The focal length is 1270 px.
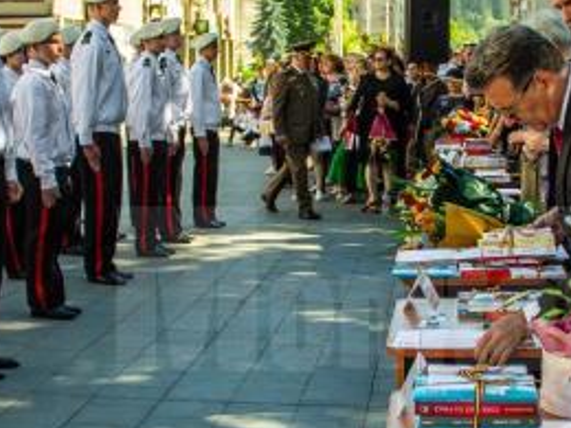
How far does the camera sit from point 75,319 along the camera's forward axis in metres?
8.54

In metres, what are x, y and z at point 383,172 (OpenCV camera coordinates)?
(1.16, -0.50, 15.10)

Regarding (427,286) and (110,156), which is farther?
(110,156)

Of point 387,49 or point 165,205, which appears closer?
point 165,205

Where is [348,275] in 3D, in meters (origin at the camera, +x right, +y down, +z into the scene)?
(0.50, 0.49, 10.12)

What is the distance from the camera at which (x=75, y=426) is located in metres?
6.04

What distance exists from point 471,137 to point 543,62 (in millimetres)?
8698

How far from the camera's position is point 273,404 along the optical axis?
6.34 meters

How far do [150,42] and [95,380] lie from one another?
5140mm

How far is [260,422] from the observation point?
602 cm

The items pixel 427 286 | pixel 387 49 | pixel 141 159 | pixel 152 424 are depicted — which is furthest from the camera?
pixel 387 49

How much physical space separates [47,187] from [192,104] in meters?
4.64

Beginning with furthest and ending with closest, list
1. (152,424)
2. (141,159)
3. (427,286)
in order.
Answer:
(141,159)
(152,424)
(427,286)

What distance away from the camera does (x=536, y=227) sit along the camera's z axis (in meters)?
4.94

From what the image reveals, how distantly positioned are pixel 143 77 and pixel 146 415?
5.35 metres

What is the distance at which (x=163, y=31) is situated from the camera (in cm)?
1161

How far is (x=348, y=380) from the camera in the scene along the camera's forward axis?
22.3 feet

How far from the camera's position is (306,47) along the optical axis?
14650 mm

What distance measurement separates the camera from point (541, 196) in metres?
7.20

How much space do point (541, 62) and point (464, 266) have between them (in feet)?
4.01

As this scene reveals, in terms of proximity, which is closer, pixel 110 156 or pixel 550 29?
pixel 550 29

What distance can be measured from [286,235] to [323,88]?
4355 millimetres

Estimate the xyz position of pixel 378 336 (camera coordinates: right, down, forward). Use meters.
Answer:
(0.58, 0.77, 7.87)
